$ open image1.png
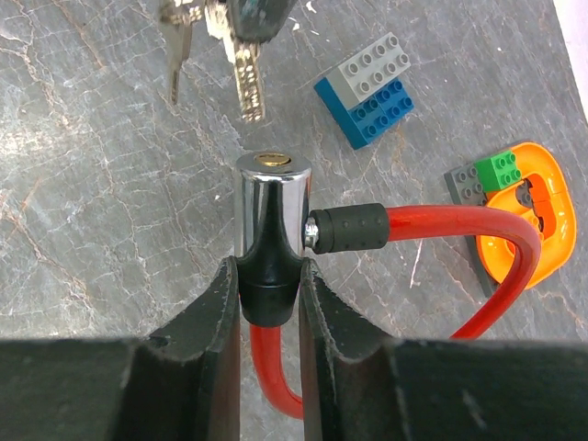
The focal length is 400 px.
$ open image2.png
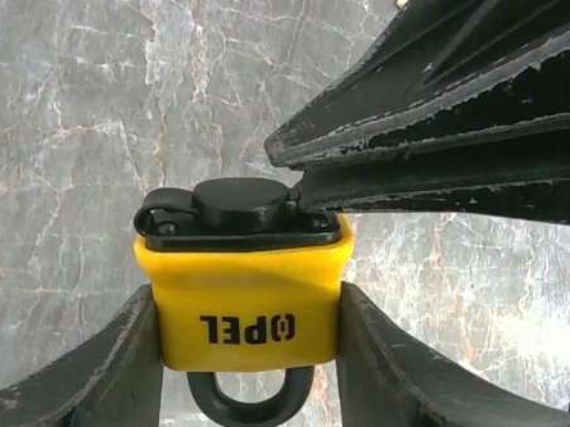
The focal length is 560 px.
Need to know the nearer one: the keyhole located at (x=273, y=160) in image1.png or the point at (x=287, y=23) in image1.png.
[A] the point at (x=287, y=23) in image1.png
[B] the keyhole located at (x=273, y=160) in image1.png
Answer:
B
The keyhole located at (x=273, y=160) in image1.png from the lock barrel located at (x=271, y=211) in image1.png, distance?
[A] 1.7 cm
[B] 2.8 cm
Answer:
A
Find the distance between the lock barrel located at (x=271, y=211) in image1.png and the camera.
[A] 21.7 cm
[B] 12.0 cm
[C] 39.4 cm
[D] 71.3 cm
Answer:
B
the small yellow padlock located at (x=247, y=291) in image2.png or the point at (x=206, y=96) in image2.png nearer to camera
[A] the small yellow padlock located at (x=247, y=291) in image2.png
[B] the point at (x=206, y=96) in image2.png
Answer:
A
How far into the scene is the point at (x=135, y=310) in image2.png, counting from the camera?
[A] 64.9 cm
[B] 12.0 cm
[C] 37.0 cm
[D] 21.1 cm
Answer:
B
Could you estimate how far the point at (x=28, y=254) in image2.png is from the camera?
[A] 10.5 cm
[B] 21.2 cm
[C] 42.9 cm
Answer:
B
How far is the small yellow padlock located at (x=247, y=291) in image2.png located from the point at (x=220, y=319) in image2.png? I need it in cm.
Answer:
1.0 cm
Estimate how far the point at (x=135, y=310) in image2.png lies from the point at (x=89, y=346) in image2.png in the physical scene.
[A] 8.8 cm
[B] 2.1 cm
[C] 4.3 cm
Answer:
B
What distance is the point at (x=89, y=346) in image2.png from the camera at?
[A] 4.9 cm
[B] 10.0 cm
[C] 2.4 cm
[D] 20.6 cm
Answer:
B
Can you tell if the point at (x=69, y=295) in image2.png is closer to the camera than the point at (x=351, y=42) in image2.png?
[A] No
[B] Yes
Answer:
B
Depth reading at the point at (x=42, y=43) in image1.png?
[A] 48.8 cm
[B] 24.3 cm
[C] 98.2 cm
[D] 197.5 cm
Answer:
B
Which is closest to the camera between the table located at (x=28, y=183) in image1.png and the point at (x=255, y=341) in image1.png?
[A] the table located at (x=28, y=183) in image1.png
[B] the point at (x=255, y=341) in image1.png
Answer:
B
